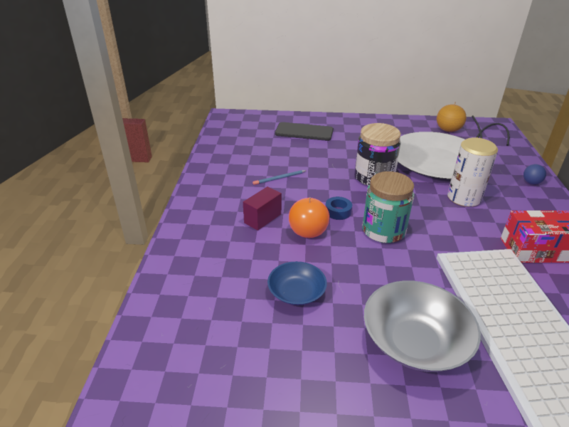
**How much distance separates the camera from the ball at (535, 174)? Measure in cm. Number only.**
94.3

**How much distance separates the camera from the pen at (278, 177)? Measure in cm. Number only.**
97.3

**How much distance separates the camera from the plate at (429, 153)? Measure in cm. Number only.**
106.7

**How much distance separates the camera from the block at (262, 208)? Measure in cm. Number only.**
81.6

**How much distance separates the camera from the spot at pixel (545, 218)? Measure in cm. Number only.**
77.0

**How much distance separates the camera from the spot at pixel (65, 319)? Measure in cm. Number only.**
186.4

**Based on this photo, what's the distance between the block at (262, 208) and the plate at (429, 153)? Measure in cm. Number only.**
47.4

